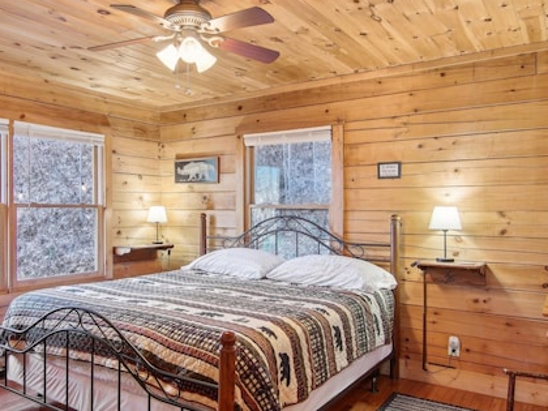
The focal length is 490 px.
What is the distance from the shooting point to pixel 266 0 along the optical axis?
103 inches

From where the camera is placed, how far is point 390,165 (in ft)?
13.2

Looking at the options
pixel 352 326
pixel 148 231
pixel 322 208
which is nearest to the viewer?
pixel 352 326

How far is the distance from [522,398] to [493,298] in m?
0.71

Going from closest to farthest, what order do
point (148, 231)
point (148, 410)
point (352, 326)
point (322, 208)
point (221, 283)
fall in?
point (148, 410) < point (352, 326) < point (221, 283) < point (322, 208) < point (148, 231)

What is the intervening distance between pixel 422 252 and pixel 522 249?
0.68m

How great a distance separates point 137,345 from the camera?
231 centimetres

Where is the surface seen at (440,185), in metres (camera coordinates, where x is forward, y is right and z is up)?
(3.84, 1.26, 0.15)

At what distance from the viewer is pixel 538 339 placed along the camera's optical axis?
351 centimetres

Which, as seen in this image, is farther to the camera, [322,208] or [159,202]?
[159,202]

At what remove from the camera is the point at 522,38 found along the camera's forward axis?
3361mm

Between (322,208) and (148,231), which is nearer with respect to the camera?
(322,208)

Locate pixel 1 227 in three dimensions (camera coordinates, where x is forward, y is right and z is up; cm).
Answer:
(383, -224, -18)

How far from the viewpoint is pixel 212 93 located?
4744 millimetres

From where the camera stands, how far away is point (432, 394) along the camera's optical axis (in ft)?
12.0

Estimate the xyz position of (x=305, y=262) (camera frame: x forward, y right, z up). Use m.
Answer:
(3.84, 0.24, -0.45)

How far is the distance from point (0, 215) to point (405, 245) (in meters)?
3.29

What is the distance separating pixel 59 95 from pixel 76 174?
29.0 inches

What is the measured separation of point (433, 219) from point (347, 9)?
1637mm

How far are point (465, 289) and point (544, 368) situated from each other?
0.71 meters

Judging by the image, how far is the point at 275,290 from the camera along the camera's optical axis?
11.3ft

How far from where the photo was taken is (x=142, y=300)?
293cm

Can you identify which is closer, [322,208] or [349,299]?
[349,299]
